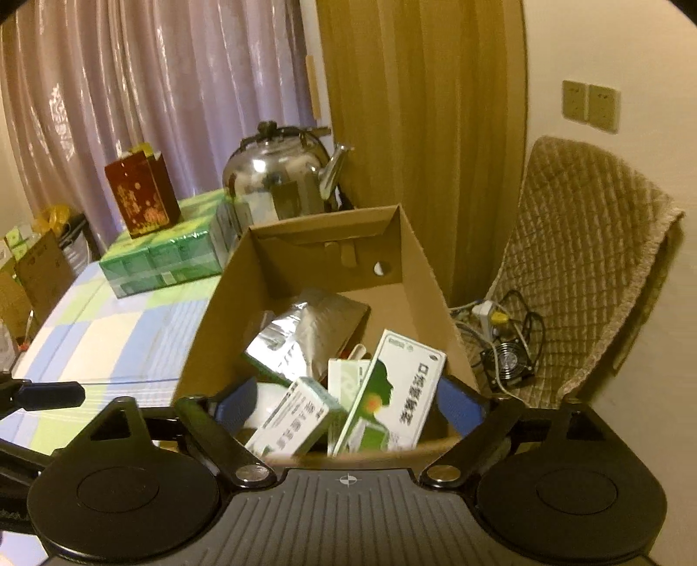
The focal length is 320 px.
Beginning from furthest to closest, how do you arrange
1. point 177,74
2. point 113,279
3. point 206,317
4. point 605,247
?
point 177,74 → point 113,279 → point 605,247 → point 206,317

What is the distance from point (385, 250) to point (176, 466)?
41.9 cm

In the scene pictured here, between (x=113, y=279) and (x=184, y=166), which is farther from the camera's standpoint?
(x=184, y=166)

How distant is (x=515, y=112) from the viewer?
2.068 ft

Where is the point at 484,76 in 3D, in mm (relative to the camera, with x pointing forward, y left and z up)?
(573, -318, 520)

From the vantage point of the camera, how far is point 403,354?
9.85 inches

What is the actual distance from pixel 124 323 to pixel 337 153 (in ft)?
1.600

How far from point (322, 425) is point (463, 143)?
71.2 centimetres

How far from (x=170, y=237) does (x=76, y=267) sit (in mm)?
1235

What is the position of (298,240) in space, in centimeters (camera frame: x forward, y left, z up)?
(43.2, 6.7, 8.2)

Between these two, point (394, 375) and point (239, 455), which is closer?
point (239, 455)

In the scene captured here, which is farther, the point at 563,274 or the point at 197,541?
the point at 563,274

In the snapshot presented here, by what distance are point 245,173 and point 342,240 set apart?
27.0cm

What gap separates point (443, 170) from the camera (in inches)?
28.19

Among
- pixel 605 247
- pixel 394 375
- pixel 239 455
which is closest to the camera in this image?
pixel 239 455

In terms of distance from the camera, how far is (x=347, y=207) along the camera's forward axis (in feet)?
2.010

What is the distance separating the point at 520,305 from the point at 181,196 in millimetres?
1524

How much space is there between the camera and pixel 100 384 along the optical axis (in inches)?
15.09

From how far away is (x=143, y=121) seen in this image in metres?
1.117

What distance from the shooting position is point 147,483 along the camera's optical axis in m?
0.046

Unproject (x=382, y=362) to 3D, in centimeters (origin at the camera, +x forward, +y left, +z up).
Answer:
(24.6, -2.7, -4.8)

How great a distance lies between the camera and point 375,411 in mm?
230

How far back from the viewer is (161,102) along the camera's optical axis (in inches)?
43.97
